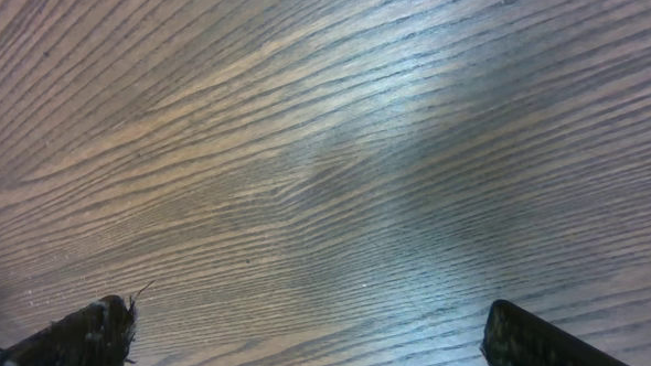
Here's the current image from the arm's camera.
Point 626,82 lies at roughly 14.9 cm from the camera.
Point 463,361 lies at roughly 19.8 cm from the camera.
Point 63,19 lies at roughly 21.8 cm from the camera.
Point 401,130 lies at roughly 17.8 cm from the camera.
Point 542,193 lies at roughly 16.8 cm from the camera.
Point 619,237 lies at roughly 16.3 cm from the camera.
